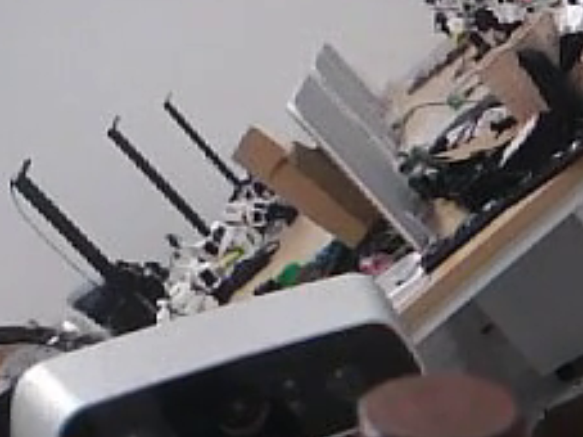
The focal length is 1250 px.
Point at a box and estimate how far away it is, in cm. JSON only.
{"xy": [294, 173], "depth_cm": 223.7}
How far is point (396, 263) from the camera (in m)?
2.046
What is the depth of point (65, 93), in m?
5.047
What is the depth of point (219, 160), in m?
5.065
